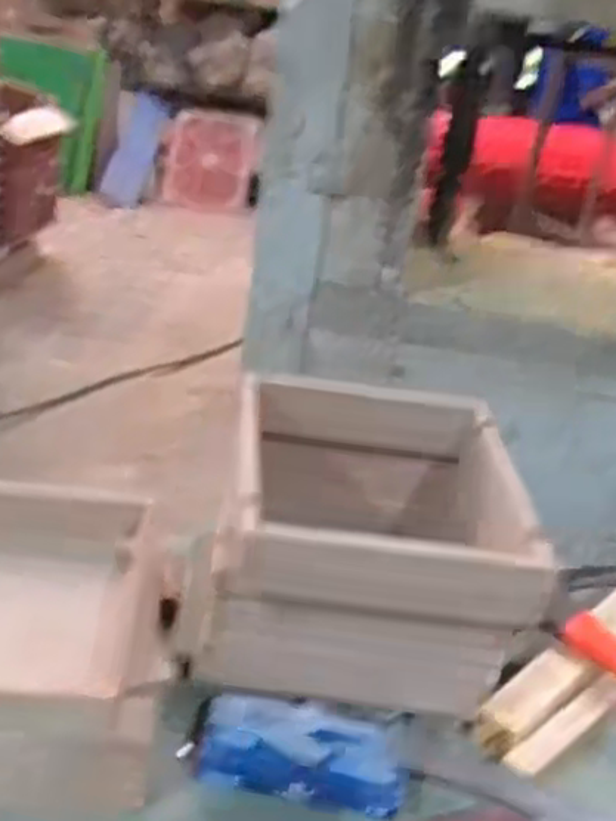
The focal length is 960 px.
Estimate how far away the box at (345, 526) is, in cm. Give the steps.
Edge pixels: (192, 568), (559, 568)
Physical size ≈ 26.6 cm
Apparent size = 559 - 192 = 367 px
Distance from the camera = focal length × physical size / apparent size = 960 × 26.6 / 367 = 69.6 cm
